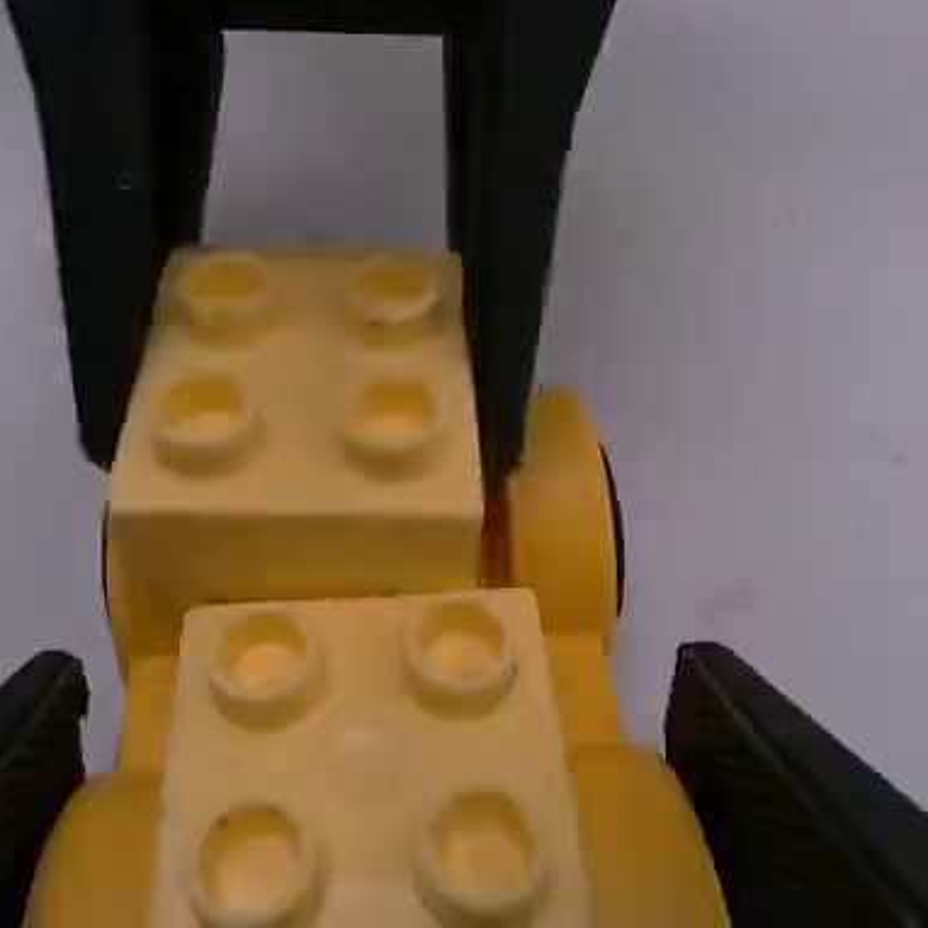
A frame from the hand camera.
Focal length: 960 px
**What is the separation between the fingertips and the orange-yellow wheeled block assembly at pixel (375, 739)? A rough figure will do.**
Roughly 0.02 metres.

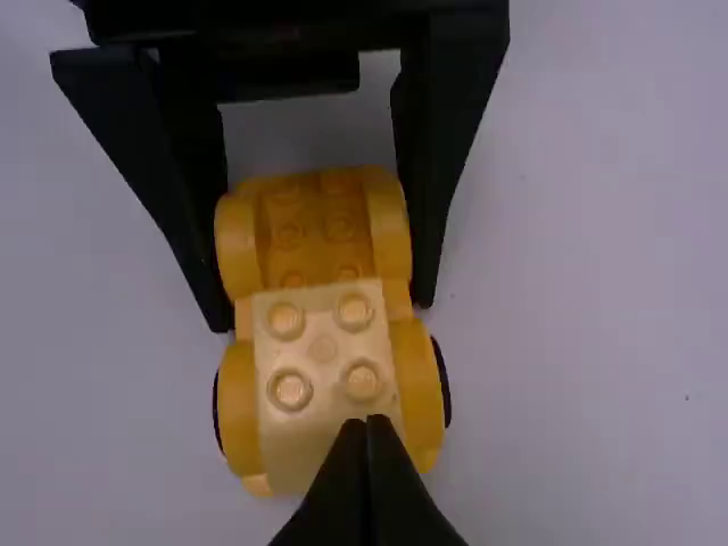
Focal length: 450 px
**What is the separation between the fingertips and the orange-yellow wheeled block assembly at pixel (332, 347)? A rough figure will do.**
Roughly 0.02 metres.

